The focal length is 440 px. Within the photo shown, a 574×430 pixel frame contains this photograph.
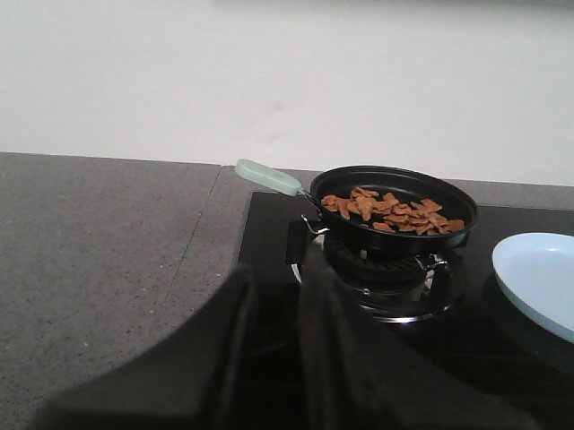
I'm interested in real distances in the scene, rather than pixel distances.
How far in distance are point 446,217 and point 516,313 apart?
11.2 centimetres

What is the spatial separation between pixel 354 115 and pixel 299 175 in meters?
0.128

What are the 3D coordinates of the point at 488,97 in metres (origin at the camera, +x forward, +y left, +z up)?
(0.668, -0.302, 0.148)

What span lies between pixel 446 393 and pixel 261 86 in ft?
2.076

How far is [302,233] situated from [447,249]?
134mm

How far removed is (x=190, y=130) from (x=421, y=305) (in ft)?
1.476

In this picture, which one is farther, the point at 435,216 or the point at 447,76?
the point at 447,76

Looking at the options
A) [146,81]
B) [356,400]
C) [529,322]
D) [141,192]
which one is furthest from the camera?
[146,81]

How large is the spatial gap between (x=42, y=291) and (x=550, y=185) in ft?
2.419

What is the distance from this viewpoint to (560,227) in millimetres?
589

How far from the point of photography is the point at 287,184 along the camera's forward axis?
1.335 feet

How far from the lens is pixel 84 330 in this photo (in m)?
0.380

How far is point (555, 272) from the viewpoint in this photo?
47.5 centimetres

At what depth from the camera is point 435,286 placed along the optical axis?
391 millimetres

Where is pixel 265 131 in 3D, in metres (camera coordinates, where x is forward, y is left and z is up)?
(0.697, 0.035, 0.102)

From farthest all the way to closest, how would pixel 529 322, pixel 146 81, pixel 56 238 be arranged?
pixel 146 81 > pixel 56 238 > pixel 529 322

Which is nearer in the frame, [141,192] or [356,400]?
[356,400]

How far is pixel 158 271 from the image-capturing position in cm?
45.7

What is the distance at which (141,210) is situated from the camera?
1.874 ft

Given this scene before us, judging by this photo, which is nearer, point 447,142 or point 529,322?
point 529,322

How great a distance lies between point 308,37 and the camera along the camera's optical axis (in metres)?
0.630

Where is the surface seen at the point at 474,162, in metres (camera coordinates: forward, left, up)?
(0.718, -0.304, 0.053)

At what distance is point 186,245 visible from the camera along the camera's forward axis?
1.656 ft
